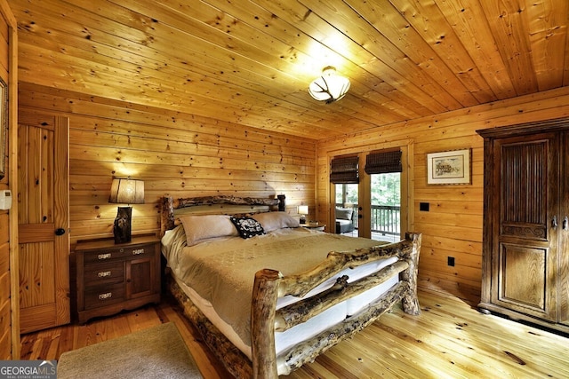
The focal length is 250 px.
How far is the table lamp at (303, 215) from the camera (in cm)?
436.5
